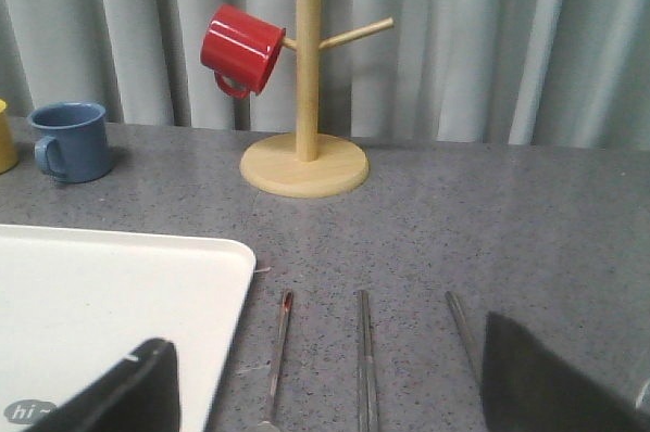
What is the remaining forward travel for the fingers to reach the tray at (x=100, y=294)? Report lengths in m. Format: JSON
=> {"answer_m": 0.279}
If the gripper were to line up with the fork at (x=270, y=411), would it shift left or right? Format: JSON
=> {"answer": "left"}
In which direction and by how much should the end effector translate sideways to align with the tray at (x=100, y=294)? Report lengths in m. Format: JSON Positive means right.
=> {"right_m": -0.181}
